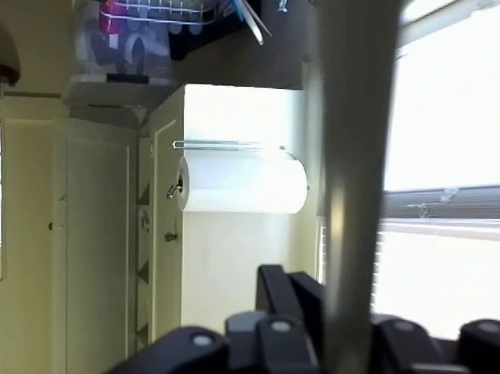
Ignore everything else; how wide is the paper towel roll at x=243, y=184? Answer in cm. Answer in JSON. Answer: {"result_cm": 14.7}
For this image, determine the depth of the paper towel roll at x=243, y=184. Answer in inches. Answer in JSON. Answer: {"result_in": 50.6}
